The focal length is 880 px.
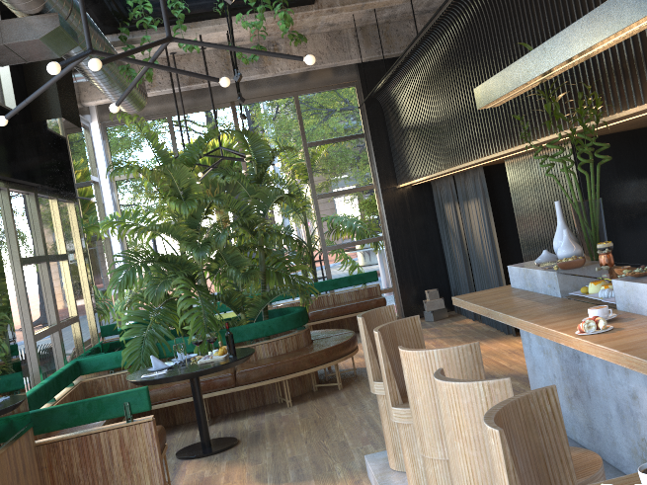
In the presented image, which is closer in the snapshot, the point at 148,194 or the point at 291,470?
the point at 291,470

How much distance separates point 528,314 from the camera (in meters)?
4.66

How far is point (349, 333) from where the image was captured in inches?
385

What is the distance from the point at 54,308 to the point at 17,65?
96.1 inches

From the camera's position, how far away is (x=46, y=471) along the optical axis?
6.20 metres

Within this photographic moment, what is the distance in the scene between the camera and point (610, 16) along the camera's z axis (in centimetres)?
366

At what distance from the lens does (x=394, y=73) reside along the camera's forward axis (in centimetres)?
1136

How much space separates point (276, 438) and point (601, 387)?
3.63 meters

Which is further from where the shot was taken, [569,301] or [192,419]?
[192,419]

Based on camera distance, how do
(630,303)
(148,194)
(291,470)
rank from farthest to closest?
(148,194) > (291,470) > (630,303)

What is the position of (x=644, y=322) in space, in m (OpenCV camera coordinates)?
(1.41, 0.35, 3.77)

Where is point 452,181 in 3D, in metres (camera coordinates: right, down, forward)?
(1.75, -0.83, 11.77)

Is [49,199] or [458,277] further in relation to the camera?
[458,277]

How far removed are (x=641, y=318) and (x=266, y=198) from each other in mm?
6252

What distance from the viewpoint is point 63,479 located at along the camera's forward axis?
20.4 ft

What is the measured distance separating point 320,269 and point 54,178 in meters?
5.33

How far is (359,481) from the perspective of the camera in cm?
595

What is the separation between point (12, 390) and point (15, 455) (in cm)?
42

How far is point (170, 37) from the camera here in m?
4.72

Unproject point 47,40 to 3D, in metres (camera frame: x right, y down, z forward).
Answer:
(-1.93, -1.42, 6.26)

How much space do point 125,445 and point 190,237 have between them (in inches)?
148

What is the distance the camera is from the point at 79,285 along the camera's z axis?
30.0 ft

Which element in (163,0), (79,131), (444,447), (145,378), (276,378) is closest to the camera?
(444,447)
